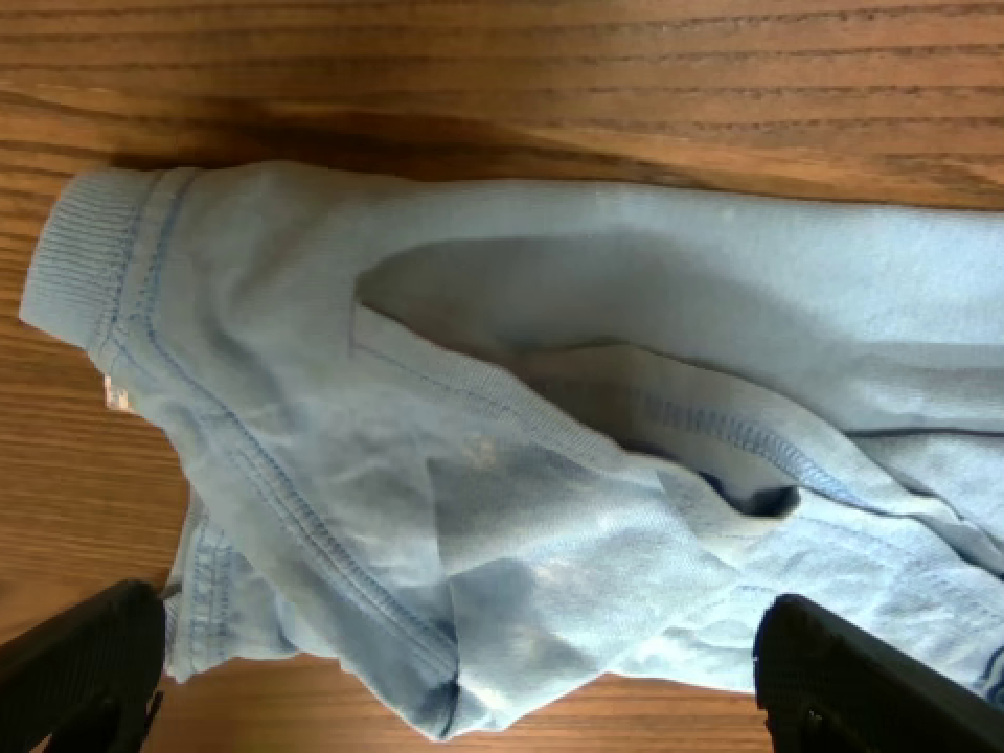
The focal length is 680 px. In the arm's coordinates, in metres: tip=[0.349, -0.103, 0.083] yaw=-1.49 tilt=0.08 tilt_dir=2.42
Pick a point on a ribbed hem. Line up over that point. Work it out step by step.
Ribbed hem: pixel (88, 249)
Where the gripper would land: (476, 402)
Gap right in the image ≈ -0.084 m
Gap up in the image ≈ 0.028 m
Image right, in the arm's axes = (cos(yaw), sin(yaw)) = (cos(-1.49), sin(-1.49)) = (0.081, -0.997)
Image up, in the arm's axes = (-sin(yaw), cos(yaw)) = (0.997, 0.081)
Move = gap right × image right + gap up × image up = -0.084 × (0.081, -0.997) + 0.028 × (0.997, 0.081) = (0.021, 0.086) m
New position = tip + move = (0.349, -0.103) + (0.021, 0.086) = (0.370, -0.017) m
Length of the move = √(0.021² + 0.086²) = 0.089 m
Already lined up (within 0.02 m)? 0.089 ≥ 0.02, so no
